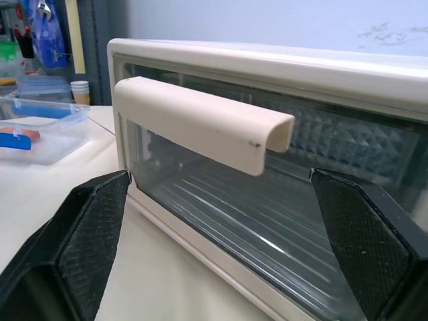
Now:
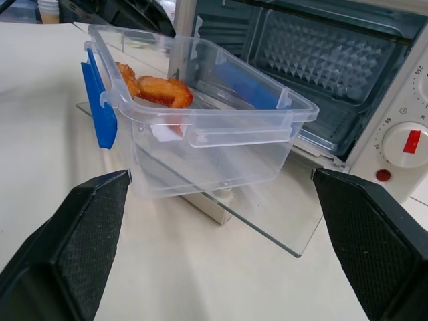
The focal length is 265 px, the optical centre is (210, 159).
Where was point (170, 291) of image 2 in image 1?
out of view
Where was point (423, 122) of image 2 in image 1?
out of view
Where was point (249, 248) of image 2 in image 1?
out of view
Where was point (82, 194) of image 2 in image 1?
on the gripper
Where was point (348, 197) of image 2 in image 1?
on the gripper
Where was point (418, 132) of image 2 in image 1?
out of view
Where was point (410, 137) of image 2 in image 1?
out of view
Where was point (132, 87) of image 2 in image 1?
hidden
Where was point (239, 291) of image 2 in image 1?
out of view
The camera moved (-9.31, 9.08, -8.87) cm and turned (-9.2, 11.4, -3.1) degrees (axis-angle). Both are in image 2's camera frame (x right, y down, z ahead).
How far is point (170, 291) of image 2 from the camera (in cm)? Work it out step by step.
Same point in image 1: out of view, so can't triangulate
Depth by eye ≈ 16.0 cm
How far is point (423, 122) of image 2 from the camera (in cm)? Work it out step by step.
Same point in image 1: out of view, so can't triangulate
Depth by eye ≈ 21.9 cm
